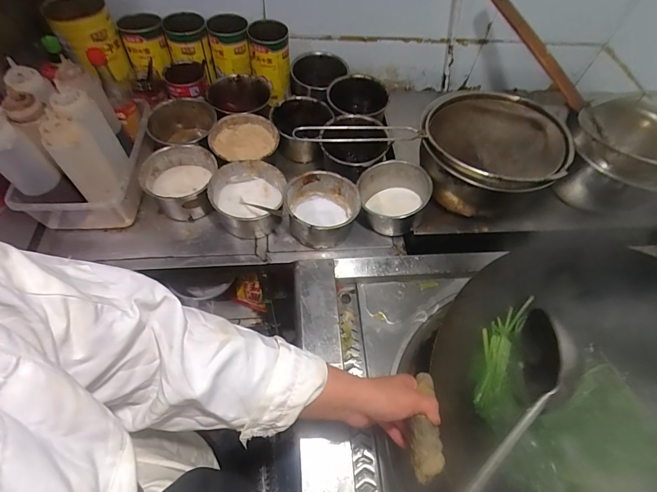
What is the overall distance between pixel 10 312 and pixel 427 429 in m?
0.41

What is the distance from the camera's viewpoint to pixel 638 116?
0.75 m

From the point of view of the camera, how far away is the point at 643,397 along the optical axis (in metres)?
0.57

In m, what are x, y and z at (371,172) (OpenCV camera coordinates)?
(0.093, -0.161, 0.778)

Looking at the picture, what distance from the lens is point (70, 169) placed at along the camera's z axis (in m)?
0.63

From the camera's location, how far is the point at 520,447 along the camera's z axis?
54.2cm

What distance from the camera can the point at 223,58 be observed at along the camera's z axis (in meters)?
0.89

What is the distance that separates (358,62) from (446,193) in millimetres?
520

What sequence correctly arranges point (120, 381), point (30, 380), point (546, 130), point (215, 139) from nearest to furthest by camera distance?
point (30, 380) → point (120, 381) → point (546, 130) → point (215, 139)

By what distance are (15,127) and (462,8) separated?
0.98 meters

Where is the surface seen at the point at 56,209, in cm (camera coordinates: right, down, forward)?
(-51.3, -6.9, 67.3)

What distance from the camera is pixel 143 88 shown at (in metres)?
0.85

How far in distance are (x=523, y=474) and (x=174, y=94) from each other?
1.01 meters

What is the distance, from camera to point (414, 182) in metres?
0.79

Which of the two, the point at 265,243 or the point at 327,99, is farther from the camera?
the point at 327,99

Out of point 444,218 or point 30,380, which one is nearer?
point 30,380

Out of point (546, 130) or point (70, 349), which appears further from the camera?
point (546, 130)

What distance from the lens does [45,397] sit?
0.20m

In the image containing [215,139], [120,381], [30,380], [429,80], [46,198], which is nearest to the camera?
[30,380]

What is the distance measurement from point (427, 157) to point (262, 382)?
0.57m

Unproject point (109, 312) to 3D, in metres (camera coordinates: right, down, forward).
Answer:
(-0.169, 0.051, 0.277)

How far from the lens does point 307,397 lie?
0.38 metres

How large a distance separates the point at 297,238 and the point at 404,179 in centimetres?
27.1
